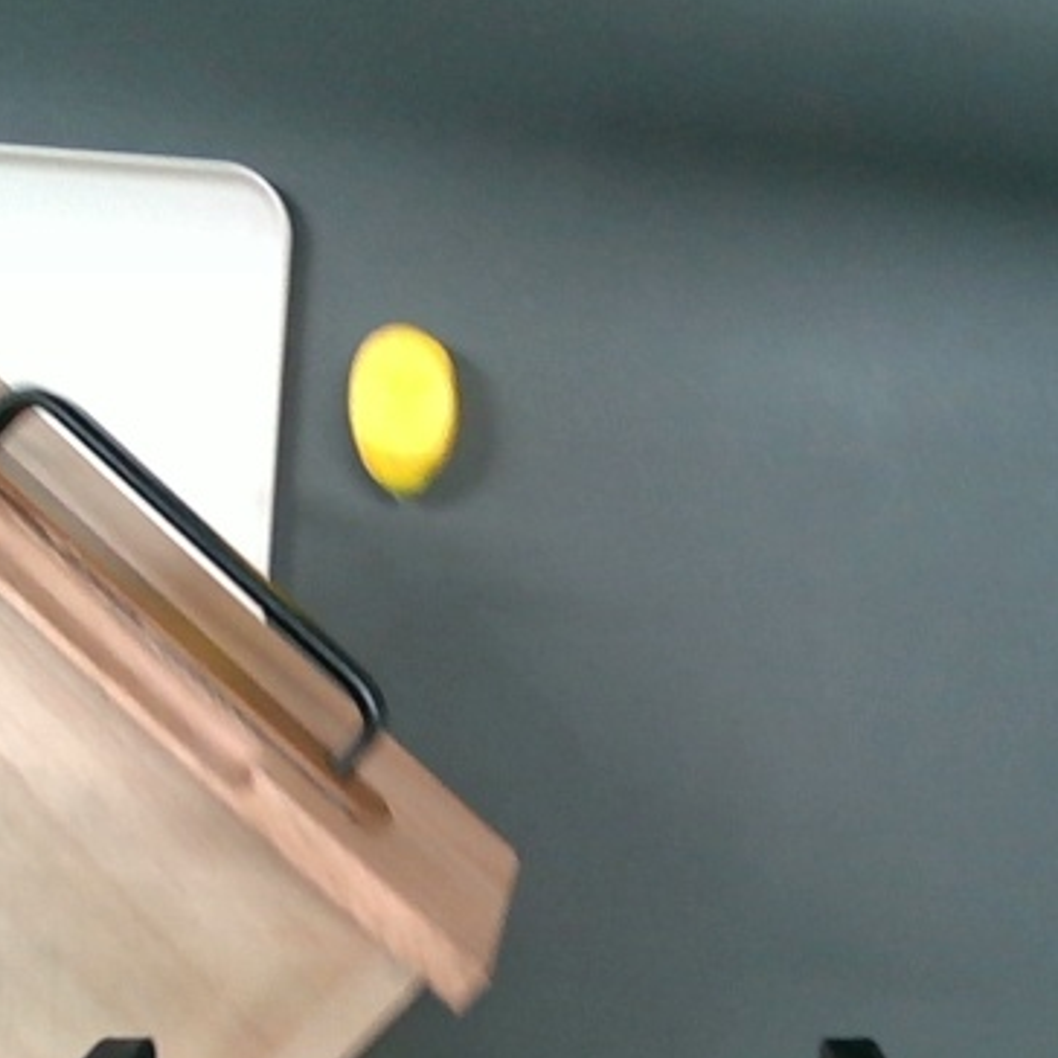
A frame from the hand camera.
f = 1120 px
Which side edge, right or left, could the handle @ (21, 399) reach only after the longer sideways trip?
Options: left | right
right
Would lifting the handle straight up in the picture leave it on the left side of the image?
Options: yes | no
yes
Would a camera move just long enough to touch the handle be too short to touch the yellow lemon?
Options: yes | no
yes
